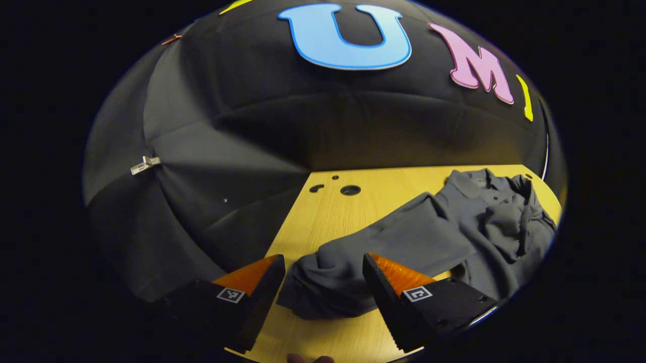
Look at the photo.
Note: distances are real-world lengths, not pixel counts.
A straight line from point (288,101) to point (186,191) would be 16.3 in long.
The distance from the camera to point (302,135) is 17.2 in.
From the look of it, point (288,101) is 14.1 in from the camera.
Between point (393,119) and point (284,196), the one that lies farther from the camera is point (284,196).
The distance between the camera and point (279,68) comes out to 11.4 in.
